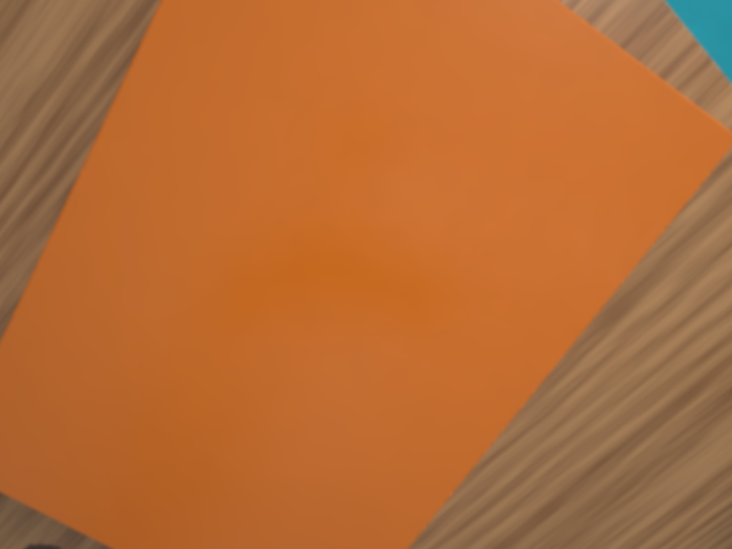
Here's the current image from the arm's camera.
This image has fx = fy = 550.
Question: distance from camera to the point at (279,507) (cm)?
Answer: 19.1 cm

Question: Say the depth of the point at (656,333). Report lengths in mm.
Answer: 240 mm

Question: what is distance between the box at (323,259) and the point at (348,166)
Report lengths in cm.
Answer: 2.9 cm

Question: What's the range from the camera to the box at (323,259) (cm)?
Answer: 17.2 cm

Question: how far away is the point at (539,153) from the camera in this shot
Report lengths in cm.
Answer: 16.6 cm

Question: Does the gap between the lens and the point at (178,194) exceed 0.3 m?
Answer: no

